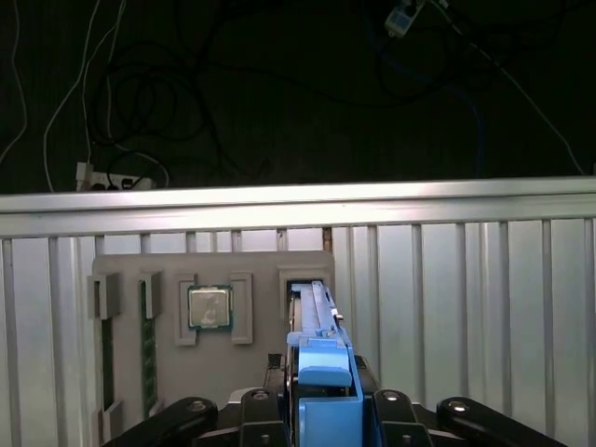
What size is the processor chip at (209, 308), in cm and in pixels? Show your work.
True span ≈ 3.5 cm
Edges: (209, 286), (209, 328)
Span in the image = 328 − 286 = 42 px
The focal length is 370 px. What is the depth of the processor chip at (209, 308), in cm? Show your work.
Depth = focal length × true span / span in the image = 370 × 3.5 / 42 = 30.8 cm
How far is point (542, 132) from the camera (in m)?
1.190
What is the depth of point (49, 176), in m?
1.149
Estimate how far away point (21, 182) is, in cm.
114.8
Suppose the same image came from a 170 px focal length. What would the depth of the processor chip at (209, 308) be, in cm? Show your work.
Depth = focal length × true span / span in the image = 170 × 3.5 / 42 = 14.2 cm
